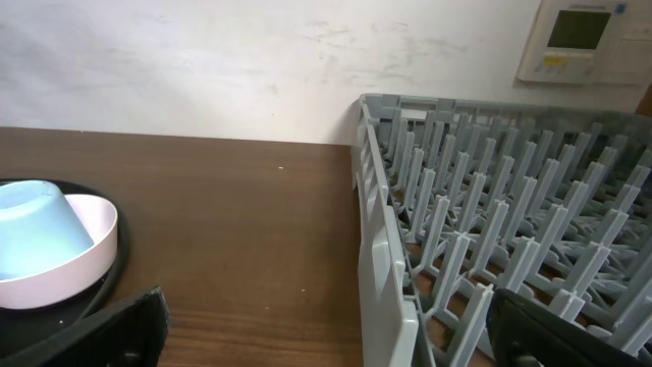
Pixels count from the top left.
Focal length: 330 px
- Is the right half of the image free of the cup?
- Yes.
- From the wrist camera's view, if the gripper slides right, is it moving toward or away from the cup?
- Away from.
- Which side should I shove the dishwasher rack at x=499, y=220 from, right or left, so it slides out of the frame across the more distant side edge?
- Right.
